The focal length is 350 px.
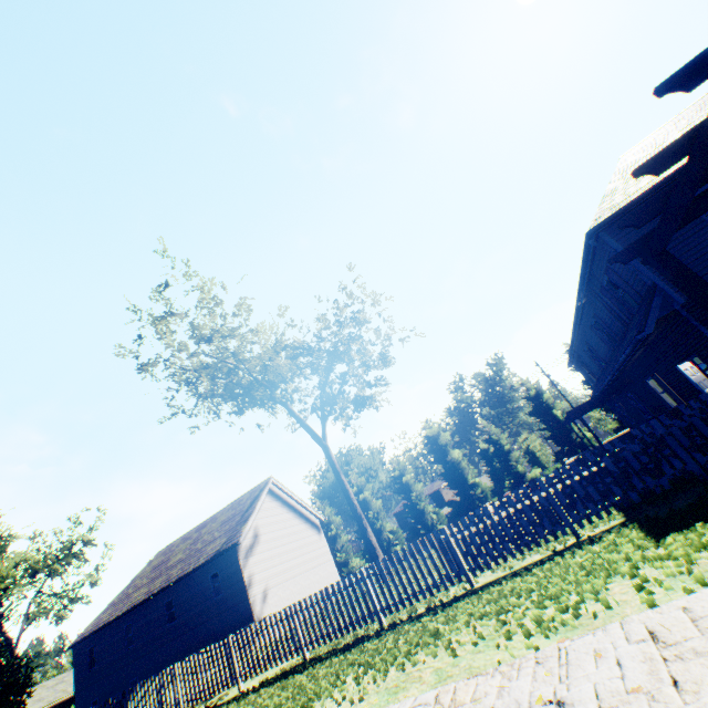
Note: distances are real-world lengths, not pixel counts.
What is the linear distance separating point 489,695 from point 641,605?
1.89 meters

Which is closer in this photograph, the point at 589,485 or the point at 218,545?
the point at 589,485

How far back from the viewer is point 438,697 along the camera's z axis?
13.1 ft

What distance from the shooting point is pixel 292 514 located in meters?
30.6

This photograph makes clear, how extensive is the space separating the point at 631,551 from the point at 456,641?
2998 millimetres

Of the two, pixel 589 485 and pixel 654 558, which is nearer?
pixel 654 558

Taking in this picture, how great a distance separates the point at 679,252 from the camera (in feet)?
34.8

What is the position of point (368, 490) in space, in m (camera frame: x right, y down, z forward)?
(1.77, 16.23, 42.06)

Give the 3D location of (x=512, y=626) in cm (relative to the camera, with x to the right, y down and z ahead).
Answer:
(224, 385, 500)

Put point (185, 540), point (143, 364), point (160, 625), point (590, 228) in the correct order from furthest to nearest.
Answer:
1. point (185, 540)
2. point (160, 625)
3. point (143, 364)
4. point (590, 228)

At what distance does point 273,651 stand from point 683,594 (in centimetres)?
1081

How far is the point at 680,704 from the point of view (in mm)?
2281

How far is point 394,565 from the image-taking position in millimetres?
9336

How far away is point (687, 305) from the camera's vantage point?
10.2 m

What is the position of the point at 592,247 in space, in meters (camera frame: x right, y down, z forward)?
(8.37, -3.75, 12.42)

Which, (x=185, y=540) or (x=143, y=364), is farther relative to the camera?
(x=185, y=540)

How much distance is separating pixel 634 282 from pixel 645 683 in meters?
12.6

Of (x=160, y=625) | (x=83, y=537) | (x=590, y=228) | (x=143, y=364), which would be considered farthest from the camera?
(x=83, y=537)

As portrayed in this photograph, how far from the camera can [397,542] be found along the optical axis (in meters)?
38.3

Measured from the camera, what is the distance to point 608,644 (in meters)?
3.30

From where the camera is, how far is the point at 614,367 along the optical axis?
47.1 feet

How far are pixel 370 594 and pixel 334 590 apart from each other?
1104mm

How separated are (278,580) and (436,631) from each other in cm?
2312
